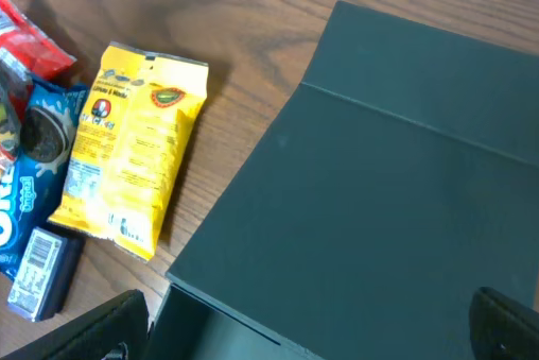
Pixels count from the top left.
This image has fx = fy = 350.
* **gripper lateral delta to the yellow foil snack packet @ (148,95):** left: 13.3cm
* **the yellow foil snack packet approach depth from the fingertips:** 22.3cm
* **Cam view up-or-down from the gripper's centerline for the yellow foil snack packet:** up
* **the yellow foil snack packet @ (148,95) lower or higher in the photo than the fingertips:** higher
